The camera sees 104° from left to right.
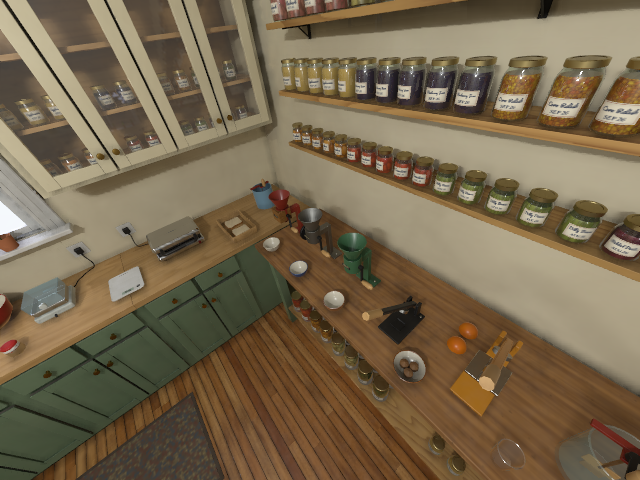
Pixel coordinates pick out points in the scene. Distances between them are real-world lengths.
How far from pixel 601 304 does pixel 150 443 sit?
2416 mm

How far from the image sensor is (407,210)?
4.050ft

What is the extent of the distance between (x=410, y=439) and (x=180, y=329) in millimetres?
1502

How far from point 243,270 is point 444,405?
138.2cm

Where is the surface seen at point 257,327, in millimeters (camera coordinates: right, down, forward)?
(-541, 757, 2163)

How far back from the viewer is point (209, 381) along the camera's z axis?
1.867 meters

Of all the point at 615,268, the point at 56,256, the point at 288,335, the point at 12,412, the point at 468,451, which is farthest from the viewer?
the point at 288,335

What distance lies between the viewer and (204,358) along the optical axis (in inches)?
78.97

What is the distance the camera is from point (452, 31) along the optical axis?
2.460 feet

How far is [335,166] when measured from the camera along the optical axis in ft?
4.951

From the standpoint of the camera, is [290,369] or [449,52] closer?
[449,52]

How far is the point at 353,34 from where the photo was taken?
1.002 metres

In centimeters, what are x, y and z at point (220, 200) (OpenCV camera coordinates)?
(-80.0, -31.8, 200.9)

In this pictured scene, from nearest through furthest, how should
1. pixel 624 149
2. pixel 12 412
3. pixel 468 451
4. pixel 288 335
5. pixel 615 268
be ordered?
pixel 624 149, pixel 615 268, pixel 468 451, pixel 12 412, pixel 288 335

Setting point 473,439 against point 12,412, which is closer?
point 473,439

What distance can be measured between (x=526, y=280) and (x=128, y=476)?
237.1cm

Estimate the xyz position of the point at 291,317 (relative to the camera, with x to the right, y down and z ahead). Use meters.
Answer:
(-0.241, 0.655, 2.111)

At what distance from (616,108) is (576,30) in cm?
24.8

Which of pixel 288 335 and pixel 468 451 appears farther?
pixel 288 335

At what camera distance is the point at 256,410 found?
66.50 inches

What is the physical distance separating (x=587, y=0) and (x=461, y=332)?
3.378 ft

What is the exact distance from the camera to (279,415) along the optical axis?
65.06 inches

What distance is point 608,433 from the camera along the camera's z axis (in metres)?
0.630
